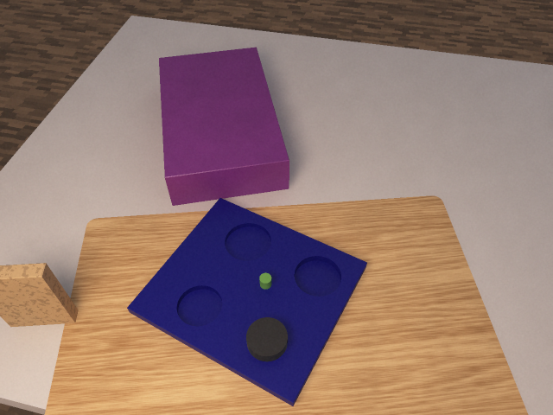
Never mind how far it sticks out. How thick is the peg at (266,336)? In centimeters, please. 4
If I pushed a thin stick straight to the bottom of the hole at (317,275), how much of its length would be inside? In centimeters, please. 1
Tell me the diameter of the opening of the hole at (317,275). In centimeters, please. 5
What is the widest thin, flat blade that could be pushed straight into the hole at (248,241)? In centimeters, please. 5
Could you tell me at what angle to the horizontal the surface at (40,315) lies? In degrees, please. 90
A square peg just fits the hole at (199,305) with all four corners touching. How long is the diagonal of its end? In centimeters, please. 5
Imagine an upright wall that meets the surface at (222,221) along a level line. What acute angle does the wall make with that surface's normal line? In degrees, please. 0
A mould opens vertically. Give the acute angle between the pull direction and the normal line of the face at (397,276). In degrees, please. 0
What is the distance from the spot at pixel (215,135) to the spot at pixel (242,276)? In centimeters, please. 19
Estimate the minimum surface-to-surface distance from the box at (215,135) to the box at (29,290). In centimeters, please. 16
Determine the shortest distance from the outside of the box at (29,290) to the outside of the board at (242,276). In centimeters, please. 5
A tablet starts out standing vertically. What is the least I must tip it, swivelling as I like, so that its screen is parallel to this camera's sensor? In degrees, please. 50
